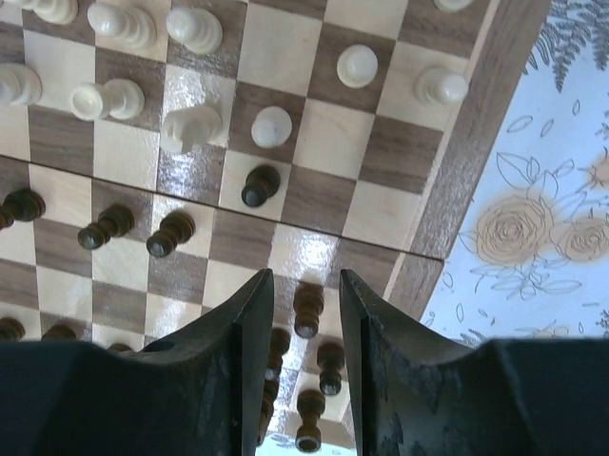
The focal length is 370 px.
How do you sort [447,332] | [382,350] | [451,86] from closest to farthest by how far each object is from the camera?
[382,350] → [451,86] → [447,332]

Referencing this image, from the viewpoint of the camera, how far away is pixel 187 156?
0.562 ft

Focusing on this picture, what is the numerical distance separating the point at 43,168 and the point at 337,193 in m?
0.142

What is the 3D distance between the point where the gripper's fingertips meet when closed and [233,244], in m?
0.054

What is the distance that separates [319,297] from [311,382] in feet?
0.204

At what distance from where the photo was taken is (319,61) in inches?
6.04

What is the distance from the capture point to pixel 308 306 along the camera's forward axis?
18.3 cm

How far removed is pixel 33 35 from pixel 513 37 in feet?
0.650

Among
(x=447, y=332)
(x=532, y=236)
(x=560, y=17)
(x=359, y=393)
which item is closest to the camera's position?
(x=359, y=393)

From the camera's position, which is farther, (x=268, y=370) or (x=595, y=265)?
(x=595, y=265)

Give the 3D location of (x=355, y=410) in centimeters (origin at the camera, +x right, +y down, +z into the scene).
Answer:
(1.4, 5.2, 10.8)

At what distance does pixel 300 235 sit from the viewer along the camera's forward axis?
18.3 centimetres

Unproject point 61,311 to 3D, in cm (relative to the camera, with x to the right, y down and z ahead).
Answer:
(-14.1, 4.5, 21.1)

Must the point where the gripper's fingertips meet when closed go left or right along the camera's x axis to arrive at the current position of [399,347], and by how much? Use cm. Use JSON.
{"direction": "right", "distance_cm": 2.0}

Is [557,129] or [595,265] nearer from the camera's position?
[557,129]

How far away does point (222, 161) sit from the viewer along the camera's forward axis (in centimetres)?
17.1

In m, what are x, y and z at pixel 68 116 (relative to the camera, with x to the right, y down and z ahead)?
(-0.109, -0.053, 0.167)

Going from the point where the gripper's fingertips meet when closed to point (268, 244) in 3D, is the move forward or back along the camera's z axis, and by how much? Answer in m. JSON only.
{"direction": "forward", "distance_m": 0.037}

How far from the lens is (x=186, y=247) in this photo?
0.189 meters

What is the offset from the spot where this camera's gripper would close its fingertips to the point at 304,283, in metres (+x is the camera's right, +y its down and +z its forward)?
(0.000, 0.007, 0.044)

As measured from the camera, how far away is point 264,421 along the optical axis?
0.200 m

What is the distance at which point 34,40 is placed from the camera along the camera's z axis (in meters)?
0.156

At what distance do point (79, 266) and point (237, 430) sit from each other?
0.159 m

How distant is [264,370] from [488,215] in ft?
0.476

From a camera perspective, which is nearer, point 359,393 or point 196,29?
point 359,393

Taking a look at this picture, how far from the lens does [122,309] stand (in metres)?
0.207

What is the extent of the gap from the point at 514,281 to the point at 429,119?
0.116 meters
